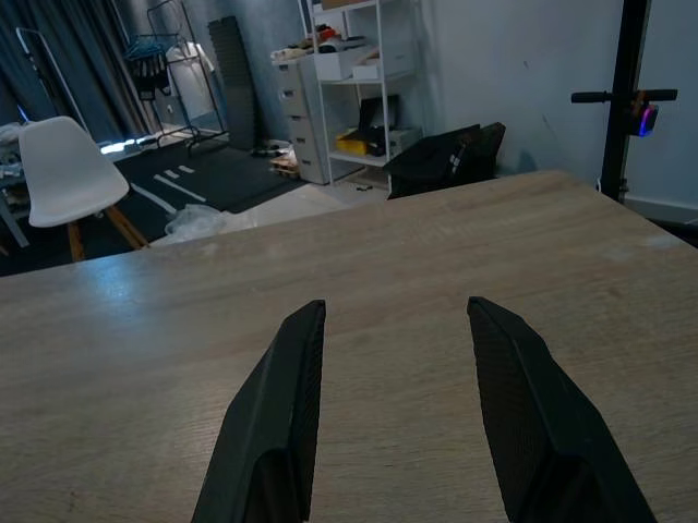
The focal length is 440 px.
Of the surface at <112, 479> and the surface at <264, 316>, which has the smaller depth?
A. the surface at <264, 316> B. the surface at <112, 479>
B
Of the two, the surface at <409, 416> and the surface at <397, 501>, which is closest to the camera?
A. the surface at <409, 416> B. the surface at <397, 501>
B
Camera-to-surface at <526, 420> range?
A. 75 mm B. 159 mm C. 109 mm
A
